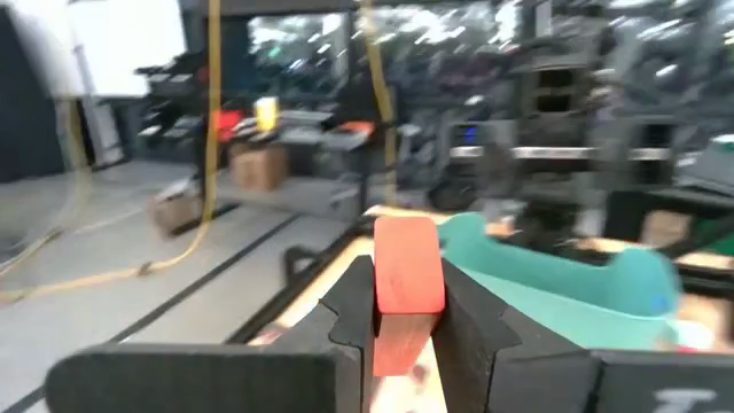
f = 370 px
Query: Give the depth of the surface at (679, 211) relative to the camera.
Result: 90 cm
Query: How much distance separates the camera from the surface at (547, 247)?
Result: 66 cm
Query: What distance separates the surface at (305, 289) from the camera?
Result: 60 cm
